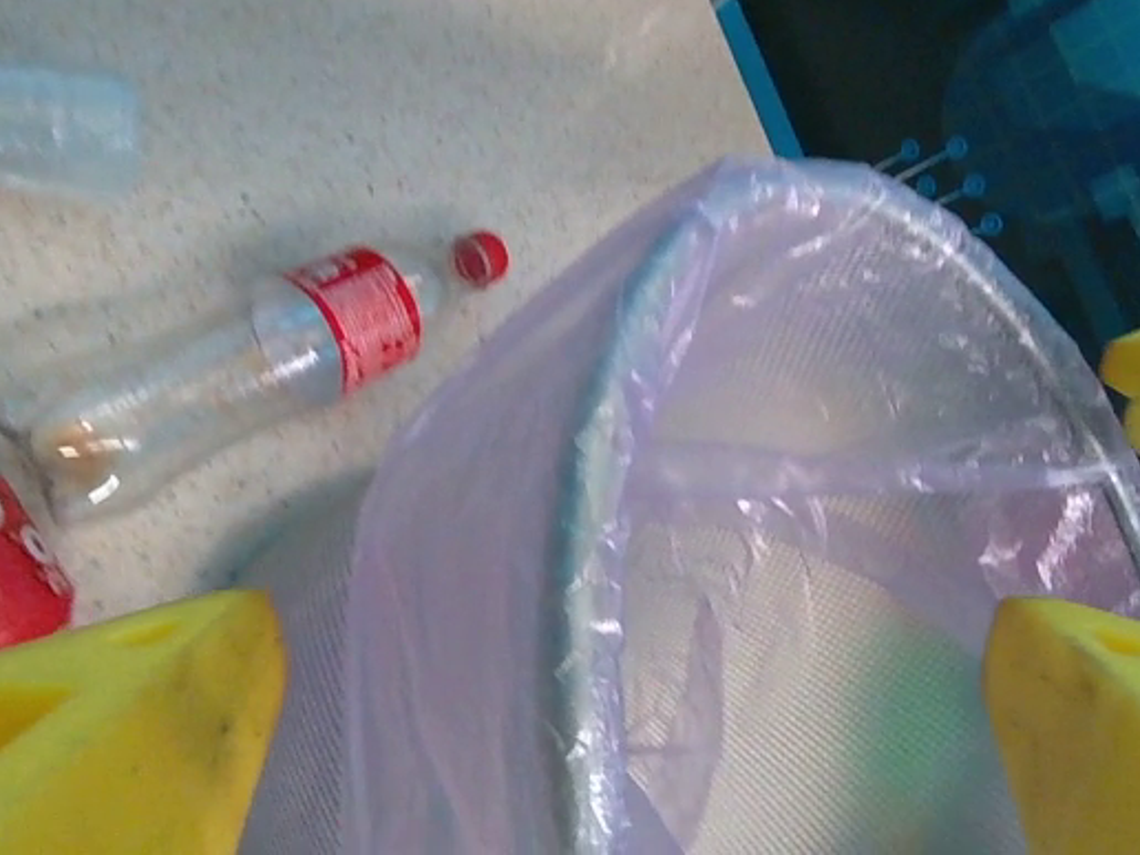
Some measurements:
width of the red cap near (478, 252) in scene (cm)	3
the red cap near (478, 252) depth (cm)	46
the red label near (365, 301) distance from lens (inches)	15
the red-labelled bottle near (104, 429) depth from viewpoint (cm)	33
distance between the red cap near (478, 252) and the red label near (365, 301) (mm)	91
